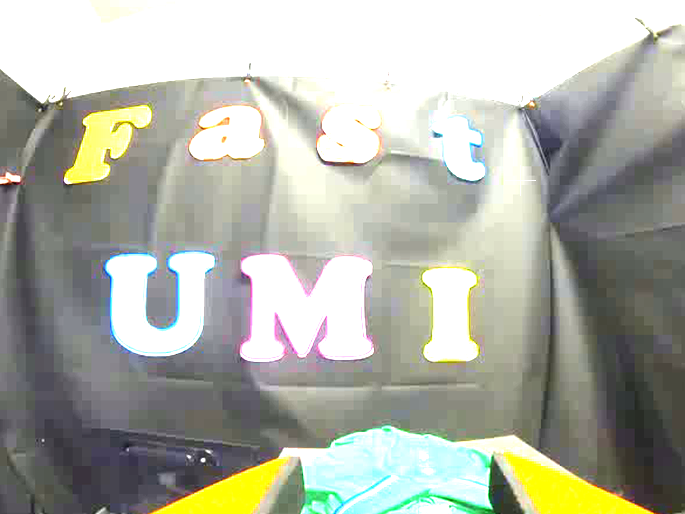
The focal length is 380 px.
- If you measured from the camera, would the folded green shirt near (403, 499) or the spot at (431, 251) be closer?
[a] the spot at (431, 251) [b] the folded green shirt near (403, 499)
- b
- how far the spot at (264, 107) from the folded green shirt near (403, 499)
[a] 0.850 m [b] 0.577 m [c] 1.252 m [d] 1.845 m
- c
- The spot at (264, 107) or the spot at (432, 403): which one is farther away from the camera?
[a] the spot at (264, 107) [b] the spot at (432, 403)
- a
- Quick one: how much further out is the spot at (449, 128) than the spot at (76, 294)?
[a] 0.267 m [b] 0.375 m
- a
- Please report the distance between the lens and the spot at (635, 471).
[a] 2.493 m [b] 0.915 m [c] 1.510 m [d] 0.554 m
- d
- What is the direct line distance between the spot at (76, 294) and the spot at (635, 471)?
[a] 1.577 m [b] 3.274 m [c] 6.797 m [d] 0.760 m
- a
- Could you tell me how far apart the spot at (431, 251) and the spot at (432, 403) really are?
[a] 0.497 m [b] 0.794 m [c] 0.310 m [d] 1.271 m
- a
